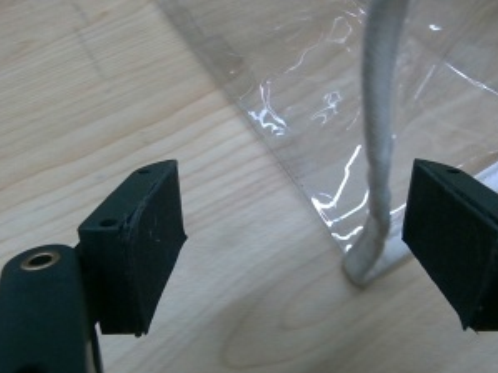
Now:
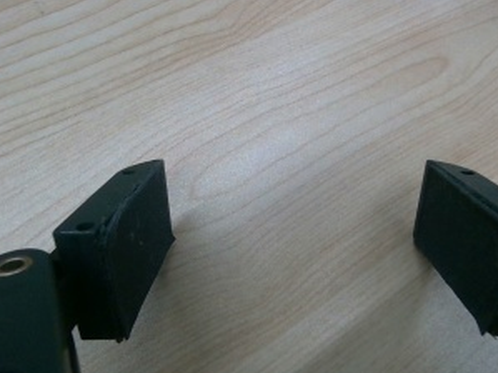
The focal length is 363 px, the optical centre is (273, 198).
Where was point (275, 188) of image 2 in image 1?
[357, 321]
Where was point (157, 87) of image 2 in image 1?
[244, 214]
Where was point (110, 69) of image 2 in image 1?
[203, 195]
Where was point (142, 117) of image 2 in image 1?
[232, 244]
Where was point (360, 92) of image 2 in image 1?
hidden
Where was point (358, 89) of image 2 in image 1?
hidden
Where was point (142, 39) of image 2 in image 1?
[230, 166]
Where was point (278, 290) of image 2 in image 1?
out of view
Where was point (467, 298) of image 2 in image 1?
on the gripper
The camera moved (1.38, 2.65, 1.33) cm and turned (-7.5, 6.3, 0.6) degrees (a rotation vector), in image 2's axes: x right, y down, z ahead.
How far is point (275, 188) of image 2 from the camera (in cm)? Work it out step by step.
Match in image 1: (357, 321)
Lens distortion: small
Corrected for the turn = (357, 321) rotated by (7.5, -6.3, -0.6) degrees = (315, 268)
Shift in y = 268 - 188 = 80 px
Pixels from centre = 268 - 198 = 70 px
Depth = (focal length × move down - pixels from centre × move ahead) / shift = (363 × 2.65 - 70 × 1.33) / 80 = (961.95 - 93.1) / 80 = 868.85 / 80 = 10.9 cm
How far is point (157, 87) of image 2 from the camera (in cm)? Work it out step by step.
Match in image 1: (244, 214)
Lens distortion: small
Corrected for the turn = (244, 214) rotated by (7.5, -6.3, -0.6) degrees = (203, 167)
Shift in y = 167 - 87 = 80 px
Pixels from centre = 167 - 198 = -31 px
Depth = (focal length × move down - pixels from centre × move ahead) / shift = (363 × 2.65 - (-31) × 1.33) / 80 = (961.95 - (-41.23)) / 80 = 1003.18 / 80 = 12.5 cm
